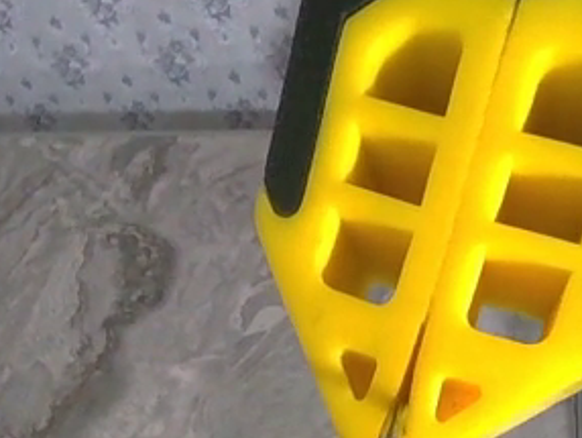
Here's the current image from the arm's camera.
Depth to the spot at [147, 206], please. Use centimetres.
The spot at [147, 206] is at a depth of 67.5 centimetres.
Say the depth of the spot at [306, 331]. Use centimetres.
The range from the camera to the spot at [306, 331] is 10.3 centimetres.
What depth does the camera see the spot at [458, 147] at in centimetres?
The spot at [458, 147] appears at a camera distance of 9.6 centimetres.
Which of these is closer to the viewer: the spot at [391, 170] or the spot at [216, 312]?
Looking at the spot at [391, 170] and the spot at [216, 312], what sits nearer the lens is the spot at [391, 170].
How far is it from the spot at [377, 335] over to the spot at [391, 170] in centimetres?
Measured in 3D, the distance from the spot at [377, 335] to the spot at [391, 170] is 2.2 centimetres.
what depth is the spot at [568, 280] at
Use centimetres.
From the lens, the spot at [568, 280] is about 9.3 centimetres away.
